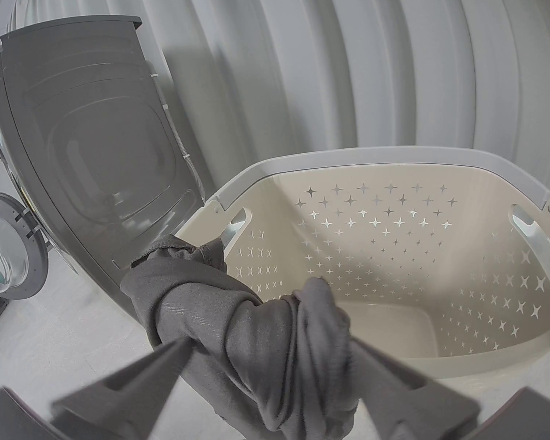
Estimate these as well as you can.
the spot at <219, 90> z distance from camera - 58 cm
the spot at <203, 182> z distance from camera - 63 cm
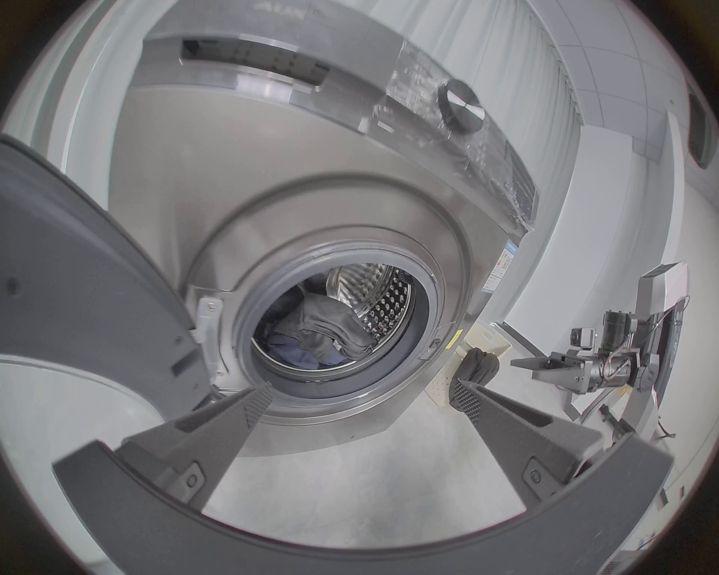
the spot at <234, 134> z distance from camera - 10 cm
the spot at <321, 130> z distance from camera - 13 cm
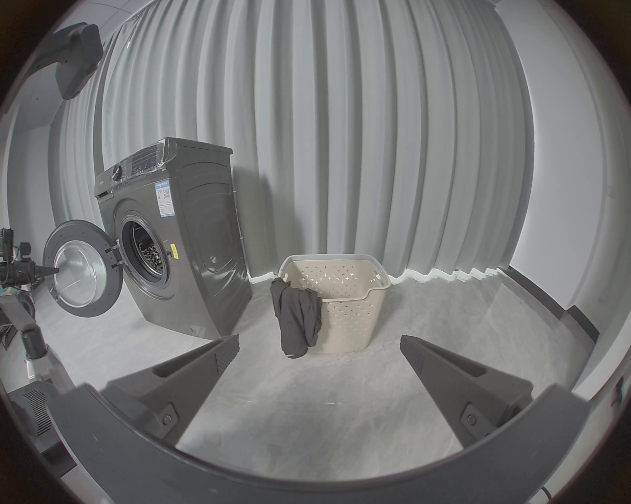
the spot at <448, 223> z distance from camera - 100 cm
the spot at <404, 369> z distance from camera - 55 cm
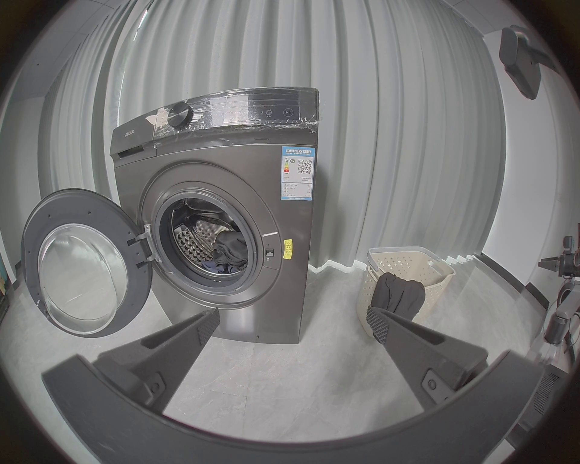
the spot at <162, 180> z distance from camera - 32 cm
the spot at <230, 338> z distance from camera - 56 cm
